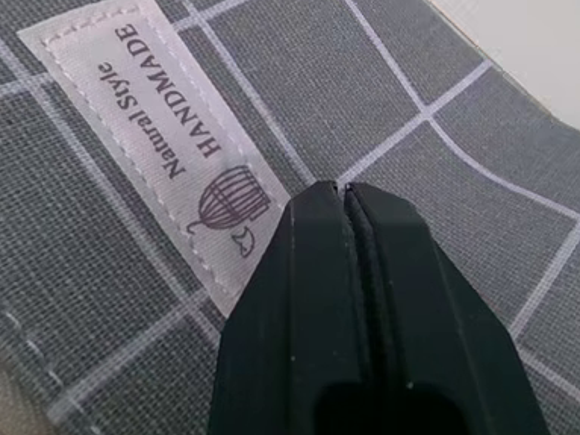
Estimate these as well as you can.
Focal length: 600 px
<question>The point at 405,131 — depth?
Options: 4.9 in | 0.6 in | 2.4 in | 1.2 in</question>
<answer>4.9 in</answer>
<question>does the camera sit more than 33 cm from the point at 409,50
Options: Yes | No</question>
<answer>No</answer>
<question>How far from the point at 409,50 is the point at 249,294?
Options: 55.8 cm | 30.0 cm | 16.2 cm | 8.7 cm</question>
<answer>8.7 cm</answer>
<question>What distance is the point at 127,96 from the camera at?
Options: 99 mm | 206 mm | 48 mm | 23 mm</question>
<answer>99 mm</answer>
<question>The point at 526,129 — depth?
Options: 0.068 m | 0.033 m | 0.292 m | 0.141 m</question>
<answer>0.141 m</answer>
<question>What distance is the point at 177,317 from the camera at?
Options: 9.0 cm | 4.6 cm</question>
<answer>9.0 cm</answer>
